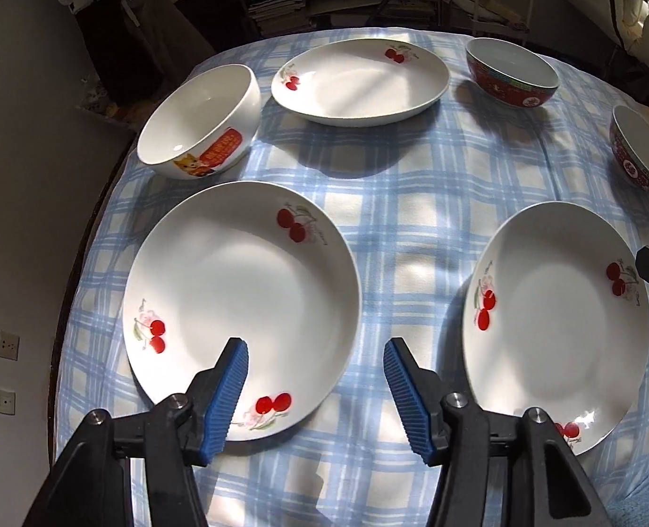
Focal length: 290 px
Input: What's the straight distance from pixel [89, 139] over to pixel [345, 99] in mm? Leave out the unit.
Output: 1079
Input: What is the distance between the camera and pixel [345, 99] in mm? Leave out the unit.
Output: 273
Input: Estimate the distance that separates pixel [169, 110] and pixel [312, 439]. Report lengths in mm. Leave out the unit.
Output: 344
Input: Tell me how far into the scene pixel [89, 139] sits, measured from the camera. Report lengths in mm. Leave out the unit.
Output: 764
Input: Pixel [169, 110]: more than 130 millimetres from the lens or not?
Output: yep
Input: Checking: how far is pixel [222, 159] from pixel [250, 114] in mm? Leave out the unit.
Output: 47
